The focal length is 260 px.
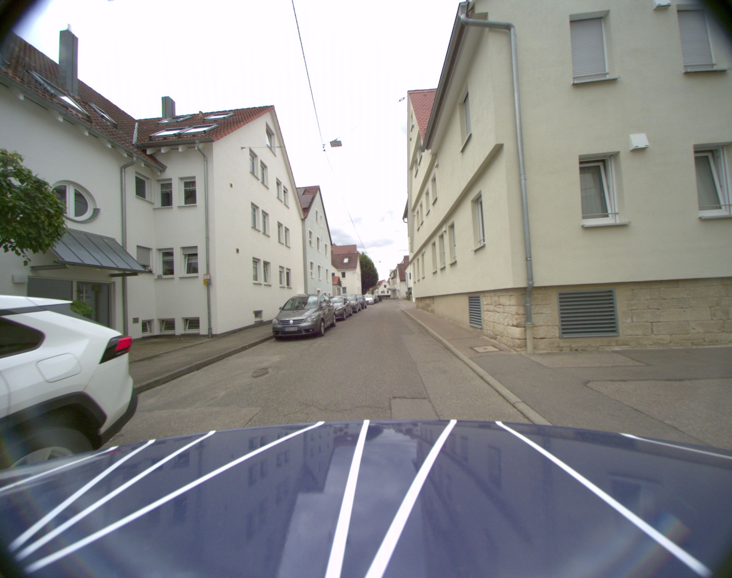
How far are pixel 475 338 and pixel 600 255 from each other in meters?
3.65

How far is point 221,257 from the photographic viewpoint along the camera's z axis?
10.2 metres

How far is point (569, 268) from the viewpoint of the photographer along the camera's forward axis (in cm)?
504

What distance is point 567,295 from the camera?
513 cm

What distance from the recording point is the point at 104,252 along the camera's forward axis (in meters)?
7.92

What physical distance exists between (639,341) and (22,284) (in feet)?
45.3

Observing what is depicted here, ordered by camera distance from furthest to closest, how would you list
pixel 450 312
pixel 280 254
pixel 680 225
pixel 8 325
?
pixel 280 254 > pixel 450 312 > pixel 680 225 > pixel 8 325

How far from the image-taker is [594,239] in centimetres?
502

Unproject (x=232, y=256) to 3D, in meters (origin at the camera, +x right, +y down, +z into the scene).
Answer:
(-5.70, -1.49, 10.87)

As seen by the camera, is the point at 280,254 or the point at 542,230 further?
the point at 280,254

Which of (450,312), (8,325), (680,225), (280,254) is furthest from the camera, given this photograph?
(280,254)

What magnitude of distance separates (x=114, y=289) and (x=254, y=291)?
4972mm

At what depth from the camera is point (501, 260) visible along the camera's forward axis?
5566mm

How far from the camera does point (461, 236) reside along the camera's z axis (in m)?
8.32

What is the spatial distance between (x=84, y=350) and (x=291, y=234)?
1659 cm

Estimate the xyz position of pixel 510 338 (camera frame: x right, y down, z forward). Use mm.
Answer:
(3079, 998, 5549)

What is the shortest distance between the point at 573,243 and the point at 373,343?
576 cm

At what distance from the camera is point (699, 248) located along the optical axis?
4858mm

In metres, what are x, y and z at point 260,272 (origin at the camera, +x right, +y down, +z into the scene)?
(-5.55, -1.00, 13.32)

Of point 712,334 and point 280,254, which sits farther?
point 280,254

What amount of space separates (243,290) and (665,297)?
13191 mm

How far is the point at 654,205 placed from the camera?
195 inches

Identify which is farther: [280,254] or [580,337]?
[280,254]
